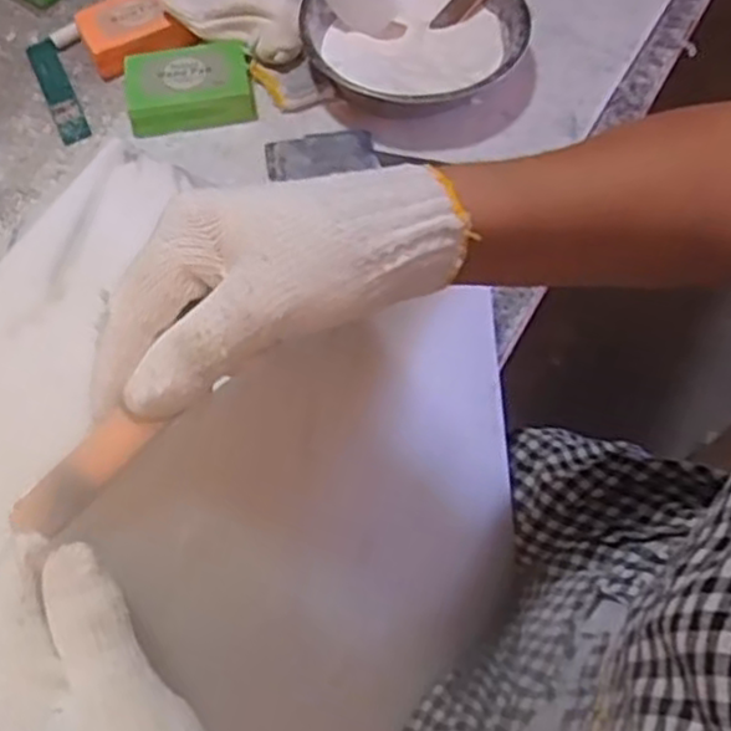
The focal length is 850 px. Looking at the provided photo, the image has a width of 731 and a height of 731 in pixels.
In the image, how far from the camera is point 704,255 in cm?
37.6

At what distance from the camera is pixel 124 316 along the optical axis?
29.5cm

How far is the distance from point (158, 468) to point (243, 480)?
0.183 feet

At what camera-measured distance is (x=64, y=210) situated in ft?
1.869

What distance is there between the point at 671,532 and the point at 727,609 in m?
0.303

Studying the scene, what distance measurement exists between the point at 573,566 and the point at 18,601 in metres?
0.389

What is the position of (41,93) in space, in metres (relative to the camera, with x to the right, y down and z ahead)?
(-0.264, -0.220, 0.632)

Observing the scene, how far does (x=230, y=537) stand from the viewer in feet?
1.217

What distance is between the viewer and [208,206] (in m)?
0.294

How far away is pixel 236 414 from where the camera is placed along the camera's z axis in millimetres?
345

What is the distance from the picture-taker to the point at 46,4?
2.221ft

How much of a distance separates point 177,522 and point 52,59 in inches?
18.97

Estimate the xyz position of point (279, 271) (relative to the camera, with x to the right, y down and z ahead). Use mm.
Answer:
(-32, -34, 290)

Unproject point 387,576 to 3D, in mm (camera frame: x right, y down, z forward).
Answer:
(6, 115, 501)

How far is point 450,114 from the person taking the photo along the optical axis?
63.0 cm

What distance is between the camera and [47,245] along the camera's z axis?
555mm
